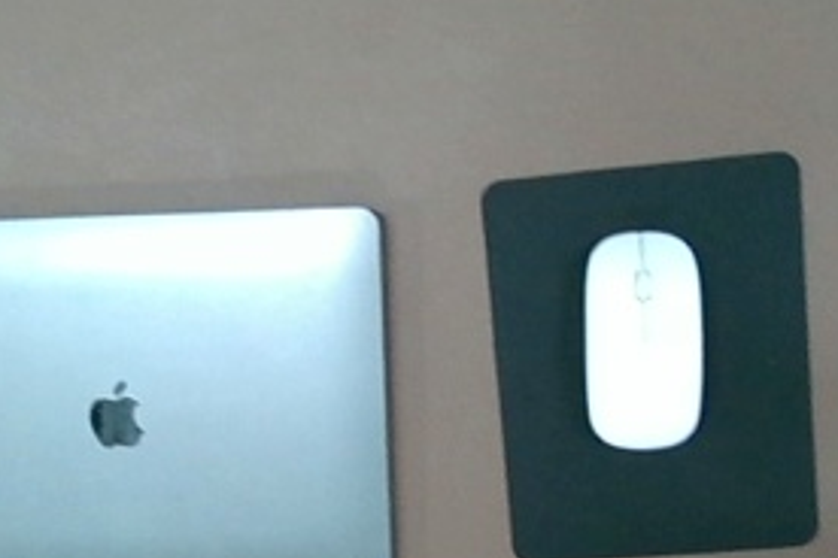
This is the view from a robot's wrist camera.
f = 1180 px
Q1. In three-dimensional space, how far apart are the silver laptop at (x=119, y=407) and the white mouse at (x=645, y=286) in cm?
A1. 29.2 cm

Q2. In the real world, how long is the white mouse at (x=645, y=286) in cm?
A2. 11.2 cm

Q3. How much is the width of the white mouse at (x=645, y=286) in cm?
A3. 5.9 cm

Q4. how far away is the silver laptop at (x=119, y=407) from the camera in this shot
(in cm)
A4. 65.2 cm

